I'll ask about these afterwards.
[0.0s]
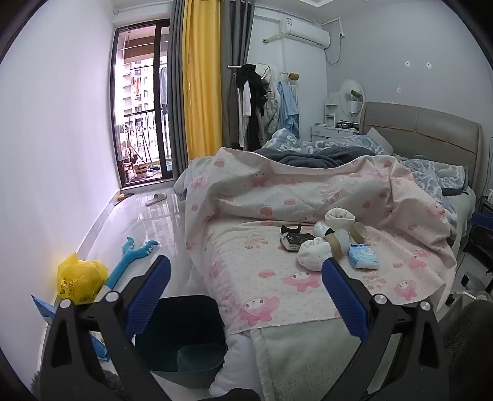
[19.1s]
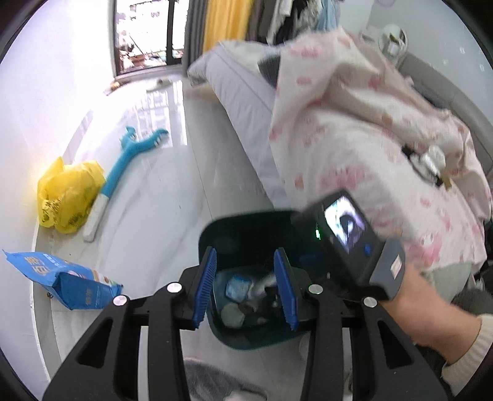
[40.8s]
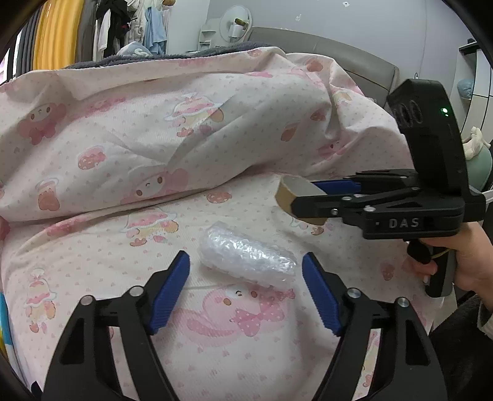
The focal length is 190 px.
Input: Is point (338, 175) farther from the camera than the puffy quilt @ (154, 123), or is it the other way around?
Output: point (338, 175)
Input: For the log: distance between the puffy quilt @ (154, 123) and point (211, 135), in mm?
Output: 55 mm
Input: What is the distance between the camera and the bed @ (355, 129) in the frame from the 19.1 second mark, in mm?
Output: 275 mm
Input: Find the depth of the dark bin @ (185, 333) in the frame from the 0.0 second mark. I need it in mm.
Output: 512 mm
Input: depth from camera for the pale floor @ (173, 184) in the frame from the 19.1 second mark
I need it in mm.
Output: 698 mm
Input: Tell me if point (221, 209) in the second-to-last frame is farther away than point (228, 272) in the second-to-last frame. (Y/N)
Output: Y
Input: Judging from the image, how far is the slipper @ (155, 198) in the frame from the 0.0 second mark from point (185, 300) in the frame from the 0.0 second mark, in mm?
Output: 1557 mm
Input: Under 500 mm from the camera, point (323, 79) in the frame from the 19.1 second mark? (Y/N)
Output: Y
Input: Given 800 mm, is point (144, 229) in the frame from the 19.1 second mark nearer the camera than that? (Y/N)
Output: Y
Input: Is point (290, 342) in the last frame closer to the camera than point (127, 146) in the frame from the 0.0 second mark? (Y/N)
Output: Y
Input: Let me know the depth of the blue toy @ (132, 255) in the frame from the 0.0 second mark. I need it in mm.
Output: 967 mm
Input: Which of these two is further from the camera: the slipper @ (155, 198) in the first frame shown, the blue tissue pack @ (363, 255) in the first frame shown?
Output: the slipper
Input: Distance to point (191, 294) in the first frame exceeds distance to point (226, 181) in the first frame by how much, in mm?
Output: 291 mm
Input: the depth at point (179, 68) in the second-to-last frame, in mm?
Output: 1471 mm
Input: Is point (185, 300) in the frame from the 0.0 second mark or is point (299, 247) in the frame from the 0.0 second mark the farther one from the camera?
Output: point (185, 300) in the frame from the 0.0 second mark
